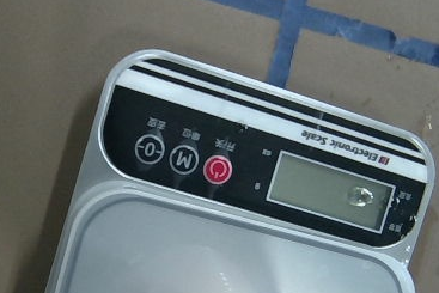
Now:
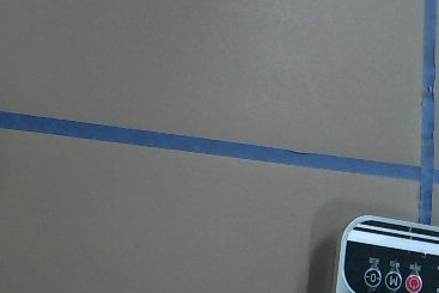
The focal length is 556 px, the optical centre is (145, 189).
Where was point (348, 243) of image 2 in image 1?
[117, 89]
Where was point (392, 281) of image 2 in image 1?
[182, 160]
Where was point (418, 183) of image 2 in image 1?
[275, 23]
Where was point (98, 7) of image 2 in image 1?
out of view
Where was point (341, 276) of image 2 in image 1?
[95, 139]
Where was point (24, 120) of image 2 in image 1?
out of view
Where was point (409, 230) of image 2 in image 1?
[226, 85]
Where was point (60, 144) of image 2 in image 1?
out of view
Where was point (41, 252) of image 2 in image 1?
out of view
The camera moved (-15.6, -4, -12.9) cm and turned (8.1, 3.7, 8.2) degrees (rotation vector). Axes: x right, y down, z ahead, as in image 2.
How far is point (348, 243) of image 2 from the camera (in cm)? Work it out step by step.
Match in image 1: (117, 89)
Lens distortion: small
Corrected for the turn = (117, 89) rotated by (-8.1, -3.7, -8.2) degrees = (73, 176)
Parallax in x = 73 − 348 = -275 px
Pixels from centre = 73 − 145 = -72 px
Depth = (focal length × move right − pixels from centre × move ahead) ÷ parallax = (556 × (-15.6) − (-72) × (-12.9)) ÷ (-275) = (-8673.6 − 928.8) ÷ (-275) = -9602.4 ÷ (-275) = 34.9 cm
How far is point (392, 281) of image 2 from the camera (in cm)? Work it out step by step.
Match in image 1: (182, 160)
Lens distortion: small
Corrected for the turn = (182, 160) rotated by (-8.1, -3.7, -8.2) degrees = (147, 236)
Parallax in x = 147 − 392 = -245 px
Pixels from centre = 147 − 145 = 2 px
Depth = (focal length × move right − pixels from centre × move ahead) ÷ parallax = (556 × (-15.6) − 2 × (-12.9)) ÷ (-245) = (-8673.6 − (-25.8)) ÷ (-245) = -8647.8 ÷ (-245) = 35.3 cm
